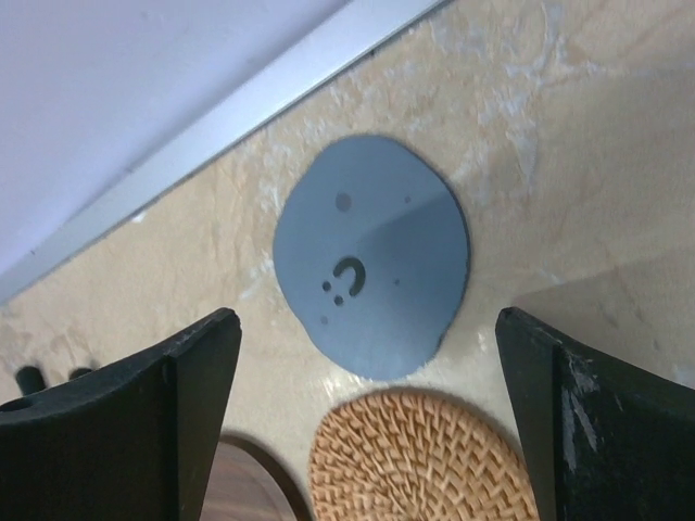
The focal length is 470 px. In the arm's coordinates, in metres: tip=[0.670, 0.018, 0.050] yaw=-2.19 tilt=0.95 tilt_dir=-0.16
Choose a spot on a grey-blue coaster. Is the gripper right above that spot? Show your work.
Grey-blue coaster: pixel (373, 243)
Going straight down, the gripper lands at: (405, 306)
Gap right in the picture ~ -0.013 m
Gap up in the picture ~ 0.023 m
Picture right, in the arm's axes = (cos(yaw), sin(yaw)) = (cos(-2.19), sin(-2.19)) = (-0.580, -0.814)
Picture up, in the arm's axes = (-sin(yaw), cos(yaw)) = (0.814, -0.580)
Move = gap right * picture right + gap up * picture up = -0.013 * (-0.580, -0.814) + 0.023 * (0.814, -0.580) = (0.026, -0.003) m
Target = tip + move = (0.670, 0.018) + (0.026, -0.003) = (0.696, 0.015) m
Distance to move = sqrt(0.026**2 + (-0.003)**2) = 0.026 m
Lined up (within 0.02 m)? 0.026 >= 0.02, so no
